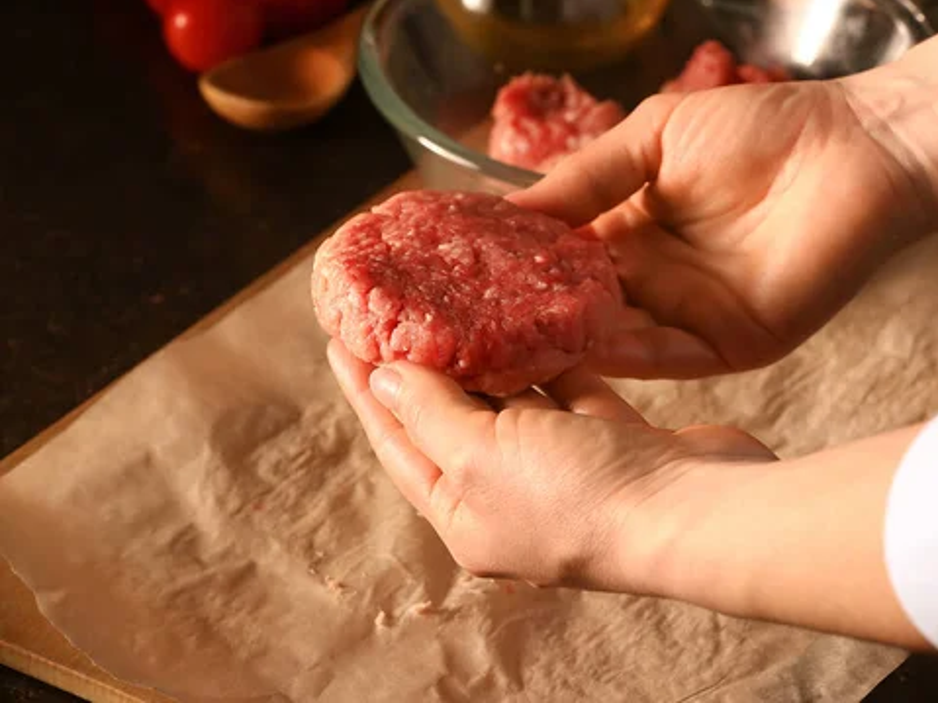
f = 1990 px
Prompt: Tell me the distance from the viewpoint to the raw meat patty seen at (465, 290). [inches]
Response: Approximately 26.3 in.

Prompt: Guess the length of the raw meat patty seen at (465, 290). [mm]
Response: Approximately 102 mm.

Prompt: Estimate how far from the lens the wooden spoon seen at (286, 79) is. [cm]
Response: Approximately 97.7 cm.

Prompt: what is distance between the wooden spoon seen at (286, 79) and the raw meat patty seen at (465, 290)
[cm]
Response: Approximately 34.5 cm.

